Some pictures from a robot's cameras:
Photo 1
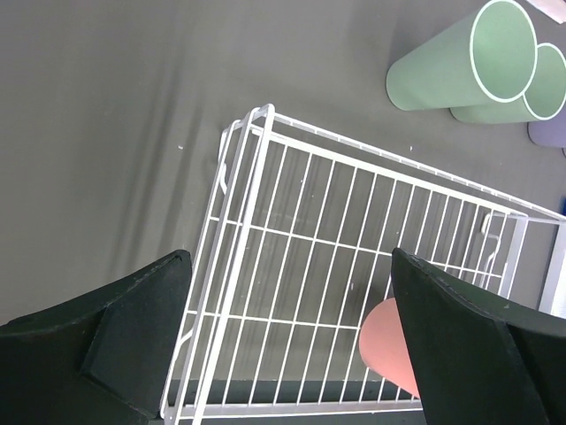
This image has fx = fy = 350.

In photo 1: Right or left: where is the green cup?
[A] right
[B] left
A
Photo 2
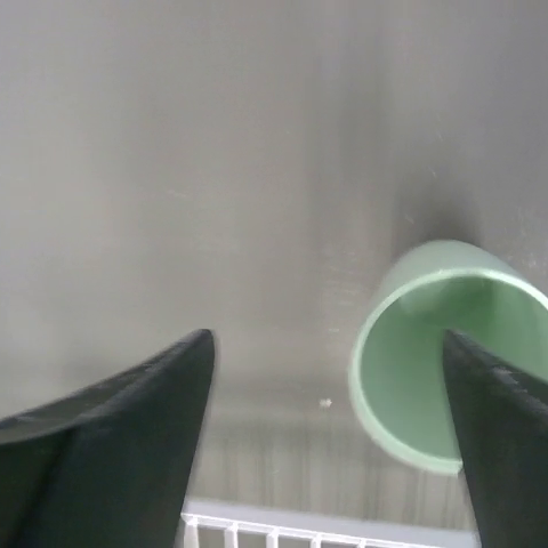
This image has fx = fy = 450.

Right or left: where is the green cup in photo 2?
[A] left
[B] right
B
